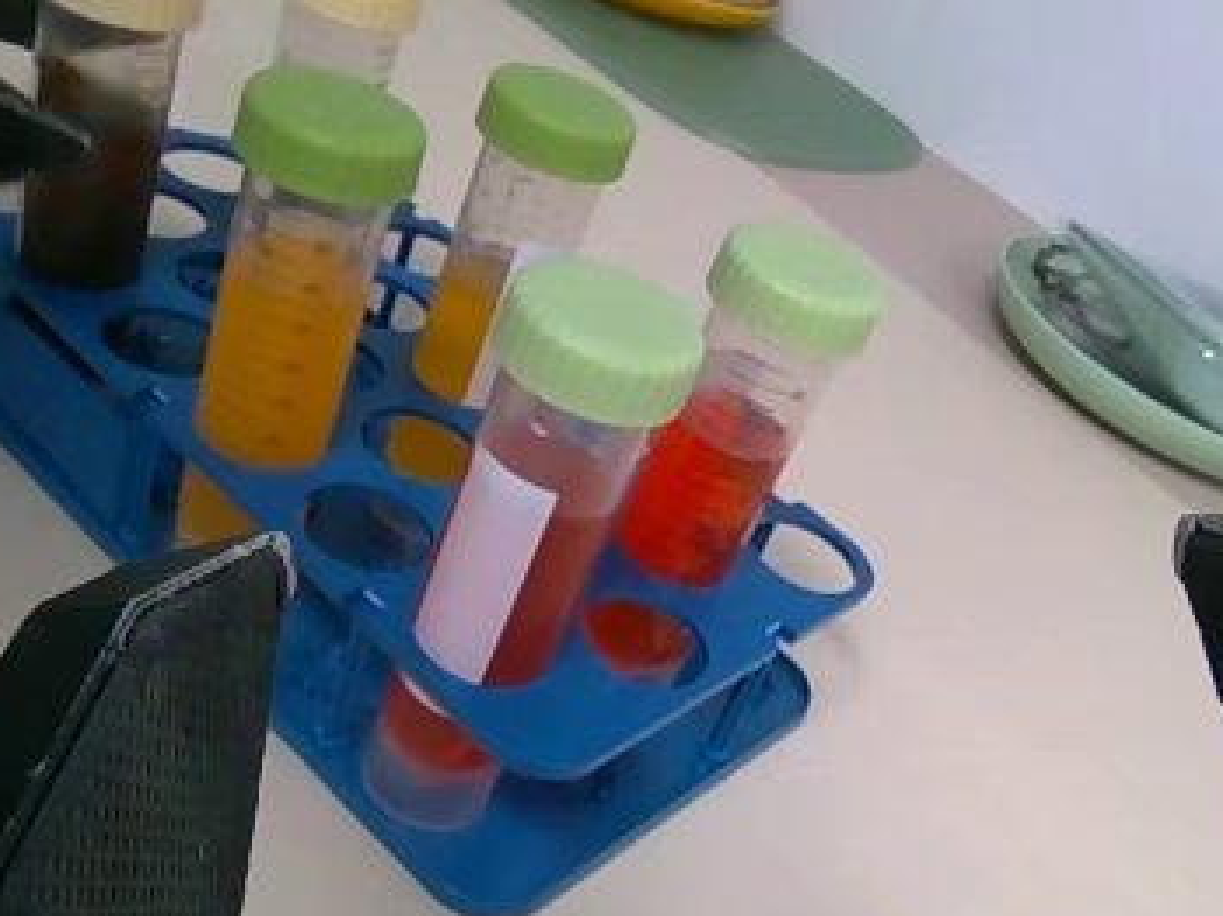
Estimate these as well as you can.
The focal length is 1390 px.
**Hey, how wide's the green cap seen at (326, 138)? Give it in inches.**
1.3

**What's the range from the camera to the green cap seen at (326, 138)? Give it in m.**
0.245

